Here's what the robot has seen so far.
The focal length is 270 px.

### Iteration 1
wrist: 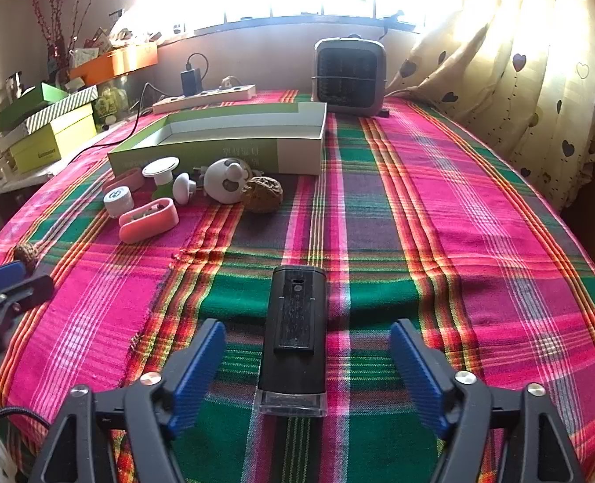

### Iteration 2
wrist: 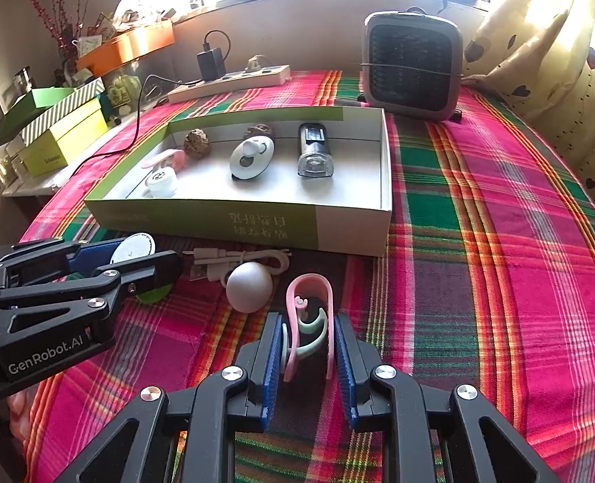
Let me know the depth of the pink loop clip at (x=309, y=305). The camera sees the pink loop clip at (x=309, y=305) at a depth of 0.128 meters.
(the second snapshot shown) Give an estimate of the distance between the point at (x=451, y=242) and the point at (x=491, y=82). A straight line from the point at (x=451, y=242) to the point at (x=491, y=82) would be 0.461 meters long.
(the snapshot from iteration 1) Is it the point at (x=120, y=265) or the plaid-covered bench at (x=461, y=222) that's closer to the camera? Weighing the point at (x=120, y=265) against the plaid-covered bench at (x=461, y=222) for camera distance, the nearer is the point at (x=120, y=265).
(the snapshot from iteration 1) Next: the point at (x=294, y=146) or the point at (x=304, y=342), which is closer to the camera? Between the point at (x=294, y=146) and the point at (x=304, y=342), the lens is nearest to the point at (x=304, y=342).
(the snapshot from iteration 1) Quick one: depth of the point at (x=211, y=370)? From the lens, the point at (x=211, y=370) is about 0.091 meters away.
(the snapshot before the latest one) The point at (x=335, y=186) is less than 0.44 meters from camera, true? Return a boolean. True
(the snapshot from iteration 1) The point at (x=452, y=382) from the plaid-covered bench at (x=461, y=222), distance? The point at (x=452, y=382) and the plaid-covered bench at (x=461, y=222) sit about 0.157 meters from each other.
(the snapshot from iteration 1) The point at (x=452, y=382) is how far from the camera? The point at (x=452, y=382) lies at roughly 0.063 meters from the camera.
